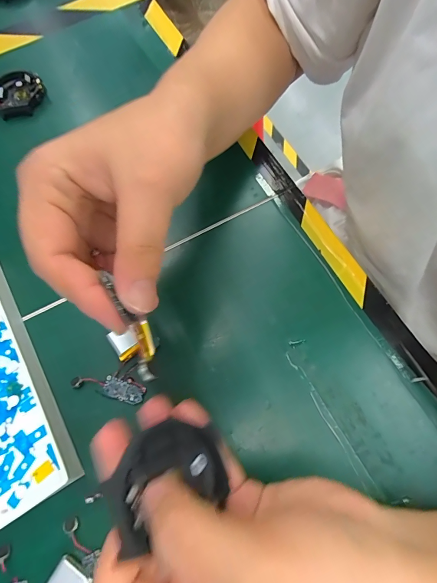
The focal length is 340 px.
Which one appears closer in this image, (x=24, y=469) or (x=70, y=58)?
(x=24, y=469)

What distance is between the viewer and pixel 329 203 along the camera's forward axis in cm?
38.0

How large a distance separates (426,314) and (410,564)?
0.194m

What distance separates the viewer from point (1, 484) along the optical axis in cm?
20.9

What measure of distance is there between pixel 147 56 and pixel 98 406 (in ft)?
1.162

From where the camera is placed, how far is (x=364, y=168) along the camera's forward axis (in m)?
0.226

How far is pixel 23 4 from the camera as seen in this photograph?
372mm

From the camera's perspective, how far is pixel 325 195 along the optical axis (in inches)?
15.27

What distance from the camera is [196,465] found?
0.154m

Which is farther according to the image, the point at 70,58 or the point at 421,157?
the point at 70,58

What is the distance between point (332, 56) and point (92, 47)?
257mm

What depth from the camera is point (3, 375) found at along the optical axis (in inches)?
9.03

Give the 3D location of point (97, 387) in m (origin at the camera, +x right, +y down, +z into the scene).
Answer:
(-0.082, 0.064, 0.229)

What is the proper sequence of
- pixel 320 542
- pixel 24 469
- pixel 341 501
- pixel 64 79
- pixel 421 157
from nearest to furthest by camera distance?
1. pixel 320 542
2. pixel 341 501
3. pixel 421 157
4. pixel 24 469
5. pixel 64 79

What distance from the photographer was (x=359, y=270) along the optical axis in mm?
245

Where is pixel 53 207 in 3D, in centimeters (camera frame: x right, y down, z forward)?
(-6.6, -3.4, 13.2)

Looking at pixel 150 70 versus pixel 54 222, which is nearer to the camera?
pixel 54 222

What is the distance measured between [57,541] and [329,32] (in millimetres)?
364

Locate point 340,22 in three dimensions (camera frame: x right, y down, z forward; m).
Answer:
(0.080, -0.177, 0.212)

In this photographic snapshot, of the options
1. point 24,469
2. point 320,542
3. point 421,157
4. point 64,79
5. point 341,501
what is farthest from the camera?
point 64,79

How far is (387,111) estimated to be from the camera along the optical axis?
0.194 metres

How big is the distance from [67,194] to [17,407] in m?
0.161
